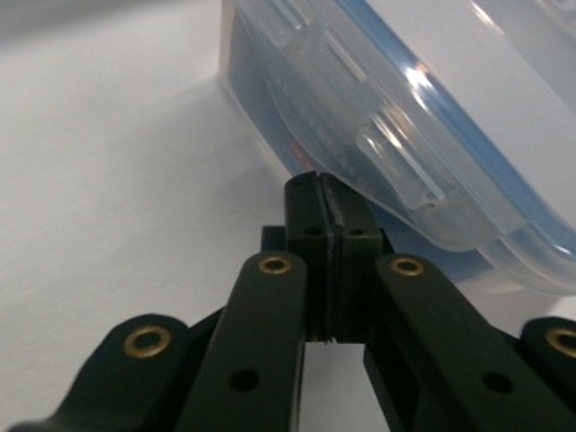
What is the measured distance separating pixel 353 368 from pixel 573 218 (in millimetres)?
117

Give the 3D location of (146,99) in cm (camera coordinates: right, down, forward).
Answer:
(-4.8, -4.0, 13.4)

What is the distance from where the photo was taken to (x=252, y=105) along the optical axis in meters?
0.134

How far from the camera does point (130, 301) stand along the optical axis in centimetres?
10.7

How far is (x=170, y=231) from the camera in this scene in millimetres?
118

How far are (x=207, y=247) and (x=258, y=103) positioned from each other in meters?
0.051

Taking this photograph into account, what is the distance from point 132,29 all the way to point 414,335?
5.66 inches

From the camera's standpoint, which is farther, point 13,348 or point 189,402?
point 13,348

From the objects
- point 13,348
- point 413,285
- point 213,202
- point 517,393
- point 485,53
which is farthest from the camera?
point 485,53

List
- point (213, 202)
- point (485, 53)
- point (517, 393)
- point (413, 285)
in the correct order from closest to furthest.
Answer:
point (517, 393)
point (413, 285)
point (213, 202)
point (485, 53)

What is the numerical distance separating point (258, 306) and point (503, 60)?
0.622ft

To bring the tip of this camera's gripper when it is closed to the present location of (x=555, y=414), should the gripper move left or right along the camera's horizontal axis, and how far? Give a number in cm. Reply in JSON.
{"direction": "right", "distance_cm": 2.1}

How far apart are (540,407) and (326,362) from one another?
71mm

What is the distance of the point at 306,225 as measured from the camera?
8.8cm

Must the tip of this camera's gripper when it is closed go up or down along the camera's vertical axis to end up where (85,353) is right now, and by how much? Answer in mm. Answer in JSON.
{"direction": "down", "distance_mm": 33}

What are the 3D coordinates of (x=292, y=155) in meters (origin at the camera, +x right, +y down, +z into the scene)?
(0.001, -0.019, 0.121)

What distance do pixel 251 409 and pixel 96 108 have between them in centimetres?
11.5

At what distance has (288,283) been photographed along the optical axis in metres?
0.073

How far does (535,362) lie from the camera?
58mm

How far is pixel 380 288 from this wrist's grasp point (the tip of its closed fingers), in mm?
39

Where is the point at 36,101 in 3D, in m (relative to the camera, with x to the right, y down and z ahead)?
(-0.080, -0.036, 0.124)

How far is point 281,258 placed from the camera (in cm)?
8.0

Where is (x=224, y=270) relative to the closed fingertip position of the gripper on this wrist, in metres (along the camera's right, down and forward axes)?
(-0.030, 0.014, 0.005)

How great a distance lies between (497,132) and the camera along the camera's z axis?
171mm

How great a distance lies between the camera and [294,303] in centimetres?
6.8

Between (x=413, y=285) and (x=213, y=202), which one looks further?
(x=213, y=202)
